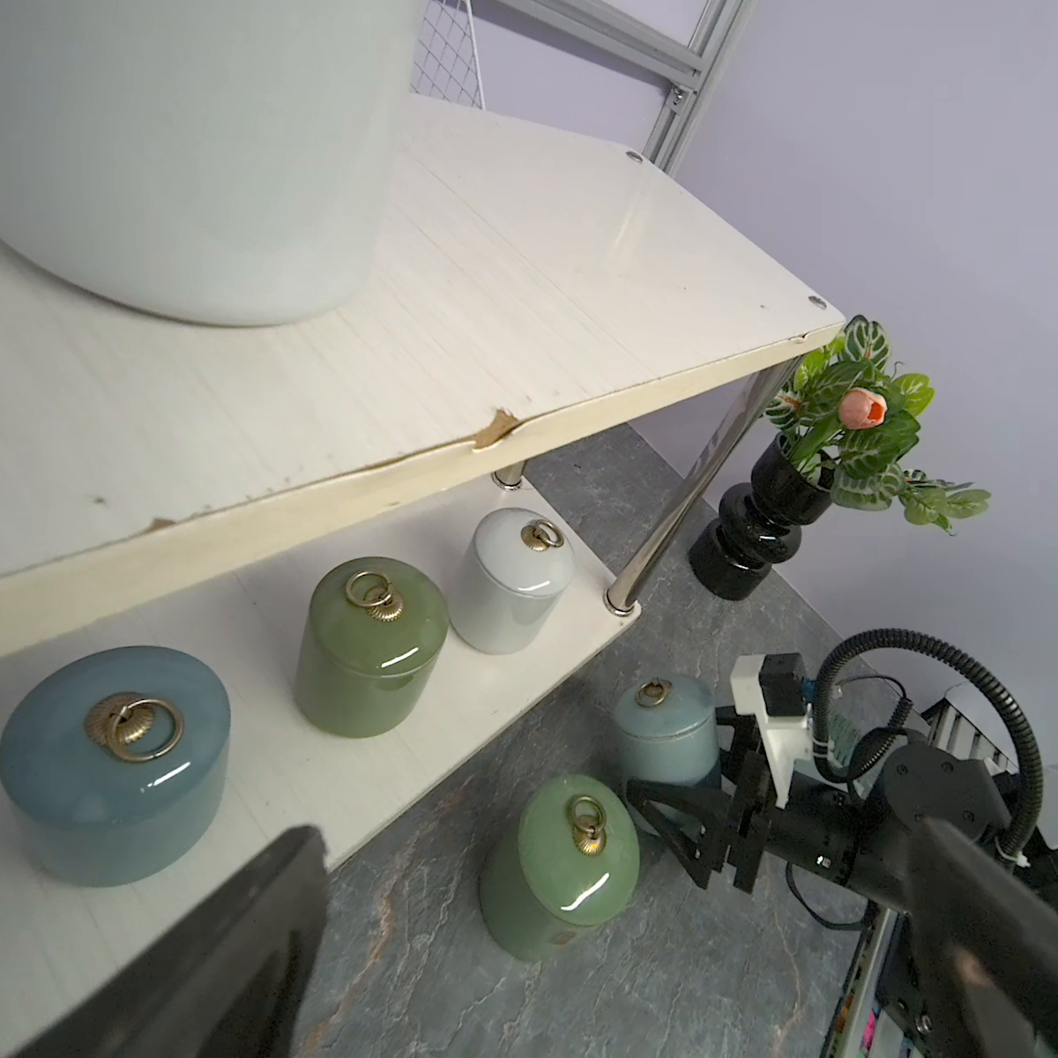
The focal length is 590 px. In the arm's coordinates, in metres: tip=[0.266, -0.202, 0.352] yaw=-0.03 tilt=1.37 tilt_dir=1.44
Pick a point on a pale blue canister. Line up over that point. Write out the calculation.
Pale blue canister: at (111, 751)
Spot straight below the gripper: (604, 857)
Offset right in the picture ~ -0.128 m
Offset up in the picture ~ 0.084 m
Picture right, in the arm's axes = (cos(yaw), sin(yaw)) = (cos(-0.03), sin(-0.03)) = (1.000, -0.030)
Picture up, in the arm's axes = (-sin(yaw), cos(yaw)) = (0.030, 1.000)
Move = offset right * picture right + offset up * picture up = -0.128 * (1.000, -0.030) + 0.084 * (0.030, 1.000) = (-0.125, 0.088) m
New position = tip + move = (0.266, -0.202) + (-0.125, 0.088) = (0.141, -0.114) m
Length of the move = sqrt((-0.125)**2 + 0.088**2) = 0.153 m
Already lined up (within 0.02 m)? 0.153 >= 0.02, so no
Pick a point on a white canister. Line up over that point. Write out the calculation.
White canister: at (517, 570)
Spot straight below the gripper: (604, 857)
Offset right in the picture ~ 0.022 m (measured in the arm's xy plane; from this camera angle, the point appears left of the landing spot)
Offset up in the picture ~ 0.241 m
Picture right, in the arm's axes = (cos(yaw), sin(yaw)) = (cos(-0.03), sin(-0.03)) = (1.000, -0.030)
Picture up, in the arm's axes = (-sin(yaw), cos(yaw)) = (0.030, 1.000)
Move = offset right * picture right + offset up * picture up = 0.022 * (1.000, -0.030) + 0.241 * (0.030, 1.000) = (0.029, 0.240) m
New position = tip + move = (0.266, -0.202) + (0.029, 0.240) = (0.295, 0.038) m
Length of the move = sqrt(0.029**2 + 0.240**2) = 0.242 m
Already lined up (within 0.02 m)? 0.242 >= 0.02, so no
